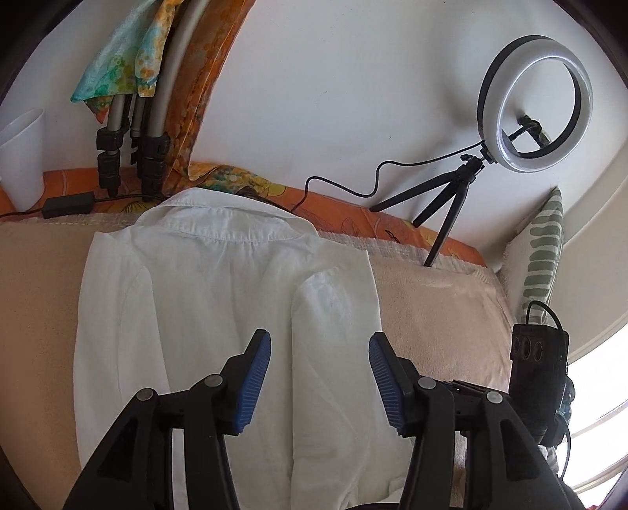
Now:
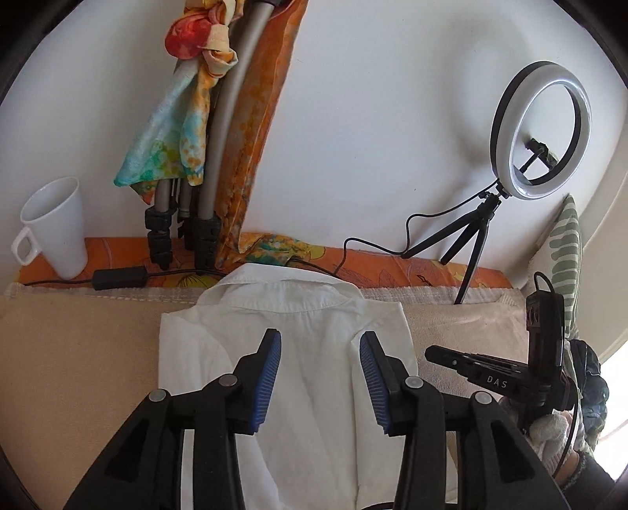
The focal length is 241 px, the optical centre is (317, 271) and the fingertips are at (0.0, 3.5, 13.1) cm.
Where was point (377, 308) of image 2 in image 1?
[333, 251]
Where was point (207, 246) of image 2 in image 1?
[153, 168]
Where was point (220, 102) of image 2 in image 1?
[183, 19]
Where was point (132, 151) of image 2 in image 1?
[90, 65]
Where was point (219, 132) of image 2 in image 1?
[178, 47]
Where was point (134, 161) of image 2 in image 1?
[91, 75]
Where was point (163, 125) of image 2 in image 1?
[124, 40]
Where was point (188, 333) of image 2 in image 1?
[114, 250]
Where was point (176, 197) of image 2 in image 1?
[129, 117]
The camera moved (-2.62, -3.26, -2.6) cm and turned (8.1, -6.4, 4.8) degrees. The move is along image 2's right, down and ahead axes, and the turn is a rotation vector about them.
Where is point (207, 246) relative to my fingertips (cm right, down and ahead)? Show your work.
Match in image 1: (153, 168)
Lens distortion: too large to triangulate
Depth ~ 22.3 cm
Right of the camera ~ -11.1 cm
Down from the camera ~ -2.5 cm
Offset = (right, down, depth) - fingertips = (-11.1, -2.5, 22.3) - (0.0, 3.5, 13.1) = (-11.1, -6.0, 9.2) cm
Between the fingers? no
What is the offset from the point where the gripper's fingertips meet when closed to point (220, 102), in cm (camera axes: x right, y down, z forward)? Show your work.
Match in image 1: (183, 19)
Lens distortion: too large to triangulate
Depth ~ 13.3 cm
Right of the camera ~ -7.0 cm
Down from the camera ~ -12.3 cm
Offset = (right, down, depth) - fingertips = (-7.0, -12.3, 13.3) - (0.0, 3.5, 13.1) = (-7.0, -15.8, 0.2) cm
Between the fingers? no
